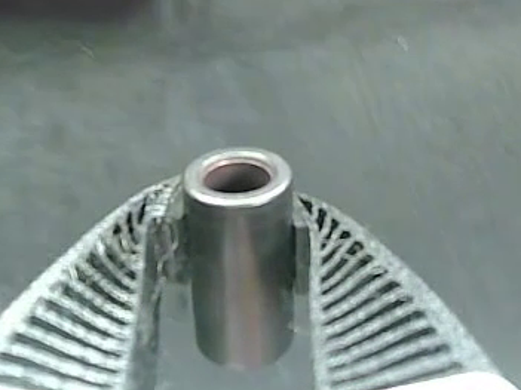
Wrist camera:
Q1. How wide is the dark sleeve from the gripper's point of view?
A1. 1.9 cm

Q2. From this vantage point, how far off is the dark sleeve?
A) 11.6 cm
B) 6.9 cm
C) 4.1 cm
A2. A

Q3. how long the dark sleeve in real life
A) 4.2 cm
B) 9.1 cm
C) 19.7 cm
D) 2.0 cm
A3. A

